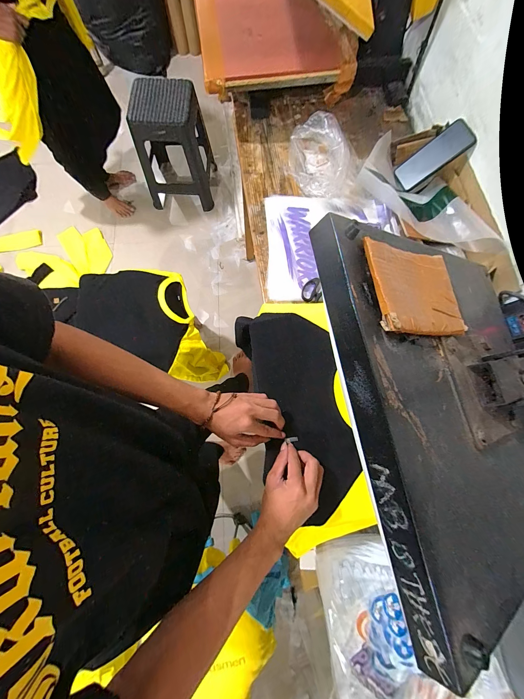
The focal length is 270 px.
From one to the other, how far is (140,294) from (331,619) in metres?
0.962

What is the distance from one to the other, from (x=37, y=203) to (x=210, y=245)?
1056mm

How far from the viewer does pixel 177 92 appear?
1164 millimetres

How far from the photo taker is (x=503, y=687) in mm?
494

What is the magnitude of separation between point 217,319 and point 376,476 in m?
1.273

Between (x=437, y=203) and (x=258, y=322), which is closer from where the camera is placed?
(x=258, y=322)

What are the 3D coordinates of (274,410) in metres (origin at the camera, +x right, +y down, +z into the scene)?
(0.020, 0.103, 0.456)

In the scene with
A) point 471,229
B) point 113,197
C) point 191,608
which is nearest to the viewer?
point 191,608

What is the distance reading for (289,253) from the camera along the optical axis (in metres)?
0.703

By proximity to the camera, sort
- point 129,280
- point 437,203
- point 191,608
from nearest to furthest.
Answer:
point 191,608
point 437,203
point 129,280

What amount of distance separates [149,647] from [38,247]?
196.0cm

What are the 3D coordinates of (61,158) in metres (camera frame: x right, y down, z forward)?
(-1.005, -0.957, 1.357)

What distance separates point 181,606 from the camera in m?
0.347

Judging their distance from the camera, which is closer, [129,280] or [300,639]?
[129,280]

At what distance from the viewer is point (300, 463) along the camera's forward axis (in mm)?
447

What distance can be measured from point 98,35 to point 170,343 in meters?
2.104

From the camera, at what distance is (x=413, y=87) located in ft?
2.476

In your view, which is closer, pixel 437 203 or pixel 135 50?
pixel 437 203

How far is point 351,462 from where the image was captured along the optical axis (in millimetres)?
485

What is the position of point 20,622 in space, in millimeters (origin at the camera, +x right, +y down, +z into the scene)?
(-151, 170, 169)

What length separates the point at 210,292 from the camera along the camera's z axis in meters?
1.466

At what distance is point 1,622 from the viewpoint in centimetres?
16.1

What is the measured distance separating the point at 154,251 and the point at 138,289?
0.730 meters
